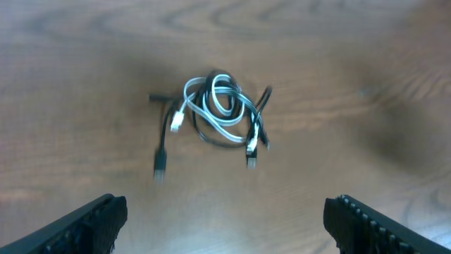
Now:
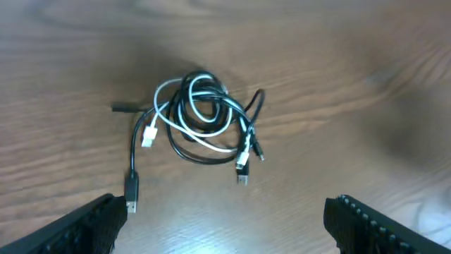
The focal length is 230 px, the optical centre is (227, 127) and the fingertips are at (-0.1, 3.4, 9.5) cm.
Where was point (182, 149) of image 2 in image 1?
[203, 133]
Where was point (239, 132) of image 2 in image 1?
[250, 124]
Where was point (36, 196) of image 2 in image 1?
[86, 161]
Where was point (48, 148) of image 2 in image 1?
[97, 125]
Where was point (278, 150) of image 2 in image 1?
[281, 142]
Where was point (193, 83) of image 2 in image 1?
[215, 79]
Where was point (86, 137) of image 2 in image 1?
[127, 118]
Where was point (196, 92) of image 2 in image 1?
[218, 87]
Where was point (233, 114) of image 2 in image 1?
[245, 108]
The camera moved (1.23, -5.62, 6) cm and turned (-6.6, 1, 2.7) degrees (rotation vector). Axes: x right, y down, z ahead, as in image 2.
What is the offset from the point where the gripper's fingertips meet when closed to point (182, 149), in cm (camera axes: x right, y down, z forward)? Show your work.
Match in image 1: (203, 133)
Lens distortion: small
Without the rotation = (203, 133) rotated by (6.6, -1, -2.7) degrees = (199, 108)
Disparity in y = 108 − 149 = -41 px
Pixels from centre = 108 − 127 = -19 px
Depth = (focal length × move down − pixels from centre × move ahead) / disparity = (230 × (-5.62) − (-19) × 6) / (-41) = (-1292.6 − (-114)) / (-41) = -1178.6 / (-41) = 28.7 cm
Right of the camera = (x − centre x) × depth / focal length = (182 − 227) × 28.7 / 230 = -5.6 cm
Down from the camera = (y − centre y) × depth / focal length = (149 − 127) × 28.7 / 230 = 2.7 cm
Offset = (right, down, depth) − fingertips = (-5.6, 2.7, 28.7) − (-0.1, 3.4, 9.5) = (-5.5, -0.7, 19.2) cm
Would the fingertips close on that exact spot? no
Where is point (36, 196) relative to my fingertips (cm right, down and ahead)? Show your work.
Match in image 1: (86, 161)
Lens distortion: small
Without the rotation = (86, 161) rotated by (6.6, -1, -2.7) degrees = (83, 141)
Disparity in y = 141 − 196 = -55 px
Pixels from centre = 141 − 127 = 14 px
Depth = (focal length × move down − pixels from centre × move ahead) / disparity = (230 × (-5.62) − 14 × 6) / (-55) = (-1292.6 − 84) / (-55) = -1376.6 / (-55) = 25.0 cm
Right of the camera ≈ -21.0 cm
Down from the camera ≈ 7.6 cm
Offset = (right, down, depth) − fingertips = (-21.0, 7.6, 25.0) − (-0.1, 3.4, 9.5) = (-20.9, 4.2, 15.5) cm
Would the fingertips close on that exact spot? no
